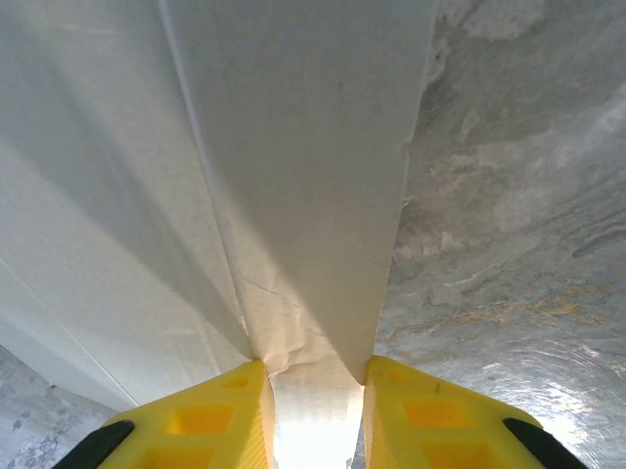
Measured from the fingertips in the gripper frame, the white cardboard at column 194, row 232 lies 3 cm to the left, 3 cm up and 2 cm forward.
